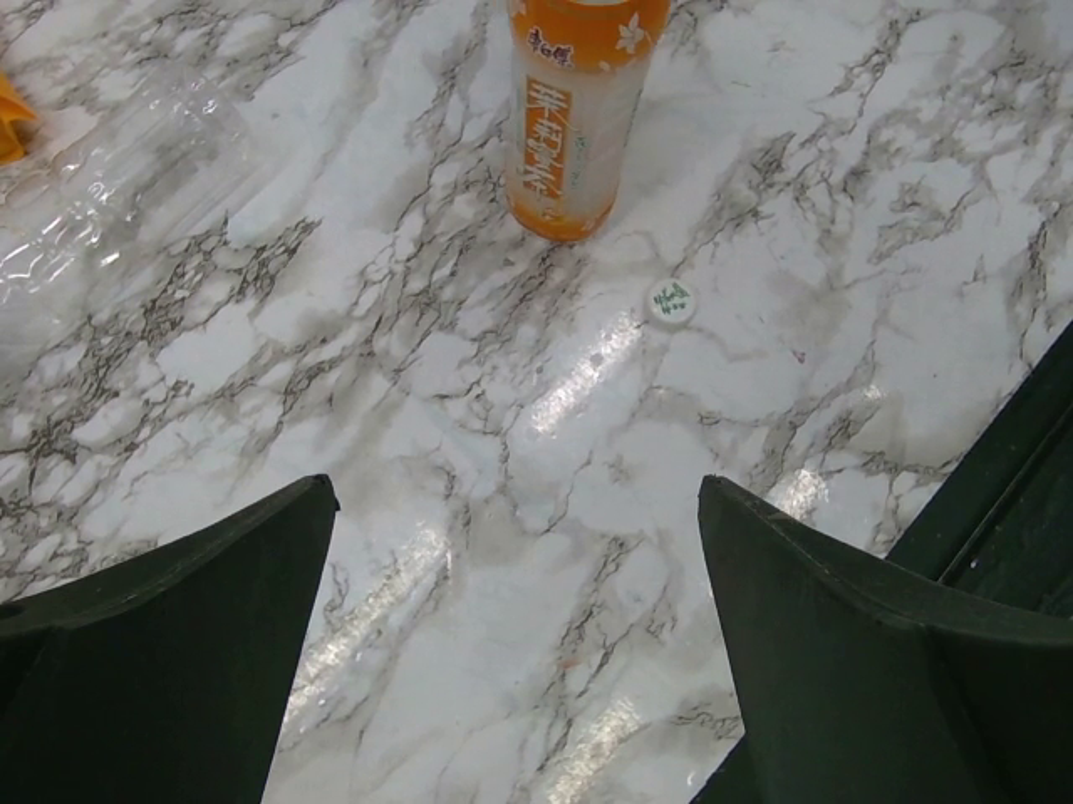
* **further back: the bottle near column 582, row 51 or the white cap near column 673, row 297:** white cap
* **the white cap near column 673, row 297 real width (cm):** 2.9
